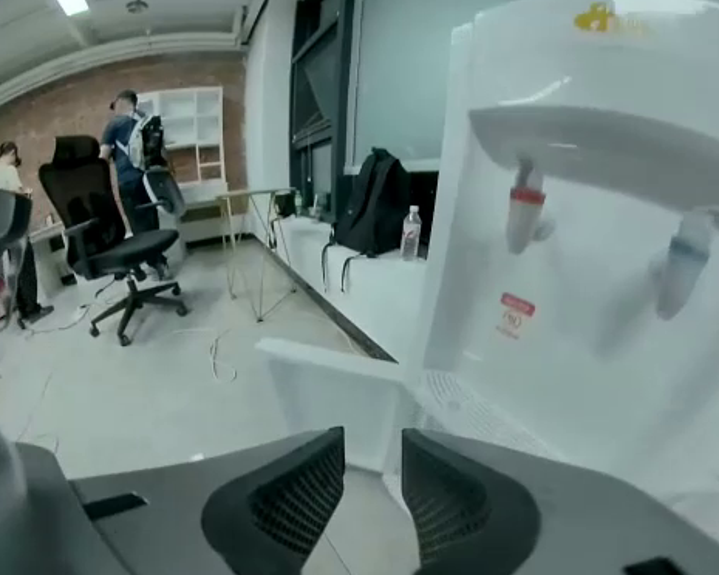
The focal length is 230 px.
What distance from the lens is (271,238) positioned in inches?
89.55

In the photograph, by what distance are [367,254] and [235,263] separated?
5.763 feet

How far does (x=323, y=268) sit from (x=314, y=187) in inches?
53.78

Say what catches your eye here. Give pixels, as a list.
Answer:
- dispenser [611, 223]
- drip grille [486, 411]
- office chair [122, 249]
- pale tap [682, 263]
- red tap [528, 209]

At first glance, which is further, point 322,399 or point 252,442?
point 252,442

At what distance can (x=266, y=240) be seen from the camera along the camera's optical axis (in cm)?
257.0

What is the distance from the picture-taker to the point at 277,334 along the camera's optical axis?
3.885 ft

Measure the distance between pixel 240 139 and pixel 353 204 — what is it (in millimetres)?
2992

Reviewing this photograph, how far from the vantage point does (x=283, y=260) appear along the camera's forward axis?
2.029 metres

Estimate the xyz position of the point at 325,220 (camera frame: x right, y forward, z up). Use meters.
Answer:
(-0.293, 2.000, 0.584)

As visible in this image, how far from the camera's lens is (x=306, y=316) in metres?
1.375

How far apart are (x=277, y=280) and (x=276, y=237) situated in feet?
1.651

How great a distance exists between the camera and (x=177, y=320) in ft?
4.063

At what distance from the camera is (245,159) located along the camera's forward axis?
3105mm

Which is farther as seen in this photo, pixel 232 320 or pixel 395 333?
pixel 232 320

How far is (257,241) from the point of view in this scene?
3148 mm

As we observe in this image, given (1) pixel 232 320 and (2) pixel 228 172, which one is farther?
(2) pixel 228 172

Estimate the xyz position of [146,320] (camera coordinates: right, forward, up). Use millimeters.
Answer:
(-1381, 1204, -181)
